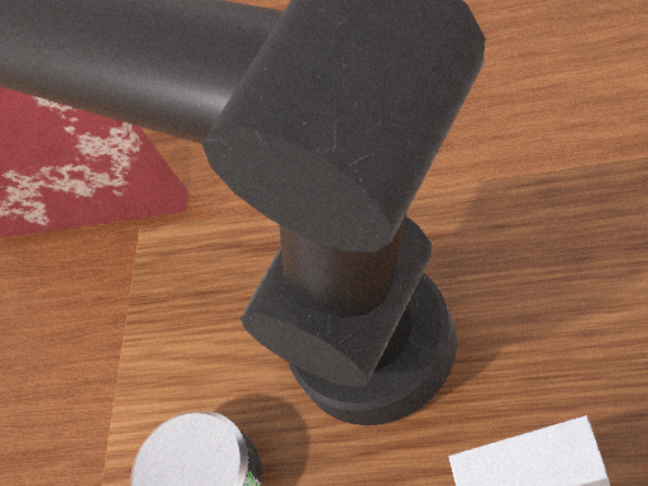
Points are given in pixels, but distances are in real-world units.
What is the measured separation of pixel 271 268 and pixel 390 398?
4.71 inches

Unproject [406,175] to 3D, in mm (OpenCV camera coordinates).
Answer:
(33, -27, 420)

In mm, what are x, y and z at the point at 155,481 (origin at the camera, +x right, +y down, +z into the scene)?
(-113, 160, 703)

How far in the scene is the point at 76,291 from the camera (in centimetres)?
202.1

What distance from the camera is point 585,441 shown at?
1.964ft

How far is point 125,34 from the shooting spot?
48.8cm

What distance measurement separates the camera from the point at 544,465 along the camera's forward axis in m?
0.599

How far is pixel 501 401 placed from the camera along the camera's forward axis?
69.4 cm

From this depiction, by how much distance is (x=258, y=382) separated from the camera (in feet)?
2.488

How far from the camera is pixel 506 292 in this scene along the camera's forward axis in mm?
734

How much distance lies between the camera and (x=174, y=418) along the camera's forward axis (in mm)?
724
